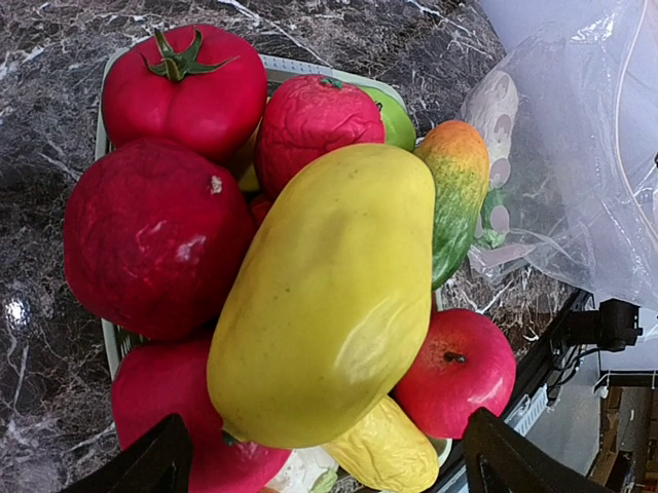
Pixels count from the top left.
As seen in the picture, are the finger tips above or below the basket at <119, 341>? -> below
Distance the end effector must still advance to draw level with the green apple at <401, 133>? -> about 16.7 cm
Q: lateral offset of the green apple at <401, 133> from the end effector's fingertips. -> right 4.9 cm
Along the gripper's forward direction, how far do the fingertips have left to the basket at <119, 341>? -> about 4.3 cm
